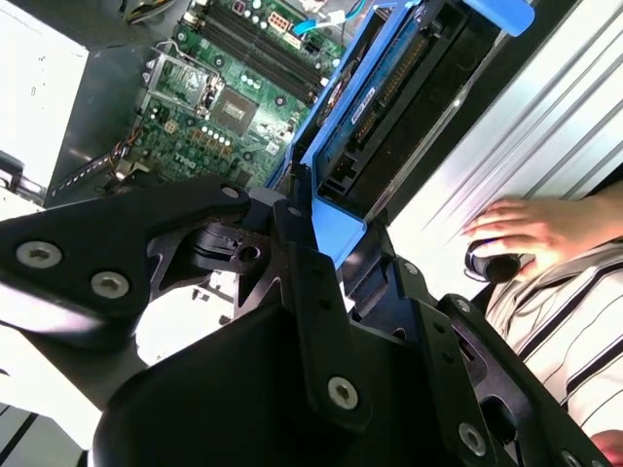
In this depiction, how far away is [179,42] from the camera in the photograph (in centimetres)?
39.9

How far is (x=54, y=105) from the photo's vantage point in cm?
29.6

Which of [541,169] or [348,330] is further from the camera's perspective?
[541,169]

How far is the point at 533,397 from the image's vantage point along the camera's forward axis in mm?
92

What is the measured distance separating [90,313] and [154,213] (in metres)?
0.03

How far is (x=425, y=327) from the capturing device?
0.304 ft

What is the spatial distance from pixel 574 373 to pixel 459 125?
0.44 meters

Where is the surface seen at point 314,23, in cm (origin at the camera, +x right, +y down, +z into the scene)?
(0.4, -18.6, 34.2)

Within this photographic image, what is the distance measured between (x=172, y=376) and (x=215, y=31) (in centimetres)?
40.5

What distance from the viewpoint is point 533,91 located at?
42.1 cm

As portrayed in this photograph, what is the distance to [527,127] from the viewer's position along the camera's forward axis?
0.44m

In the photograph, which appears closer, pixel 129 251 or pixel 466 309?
pixel 129 251

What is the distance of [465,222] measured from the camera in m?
0.50

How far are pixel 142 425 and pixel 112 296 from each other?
0.89 inches

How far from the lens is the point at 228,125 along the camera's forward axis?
1.435ft

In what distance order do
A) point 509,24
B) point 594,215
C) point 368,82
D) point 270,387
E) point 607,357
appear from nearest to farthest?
point 270,387, point 509,24, point 368,82, point 594,215, point 607,357

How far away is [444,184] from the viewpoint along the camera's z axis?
0.48 meters

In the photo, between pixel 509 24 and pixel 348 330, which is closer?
pixel 348 330

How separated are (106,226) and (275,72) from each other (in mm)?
369

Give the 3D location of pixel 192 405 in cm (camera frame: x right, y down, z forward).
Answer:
(-1.8, 2.7, 5.8)

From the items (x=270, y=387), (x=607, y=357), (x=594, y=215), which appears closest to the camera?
(x=270, y=387)

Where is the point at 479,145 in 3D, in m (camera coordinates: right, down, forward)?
(0.201, -0.102, 0.453)

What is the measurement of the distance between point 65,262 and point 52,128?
30.3cm
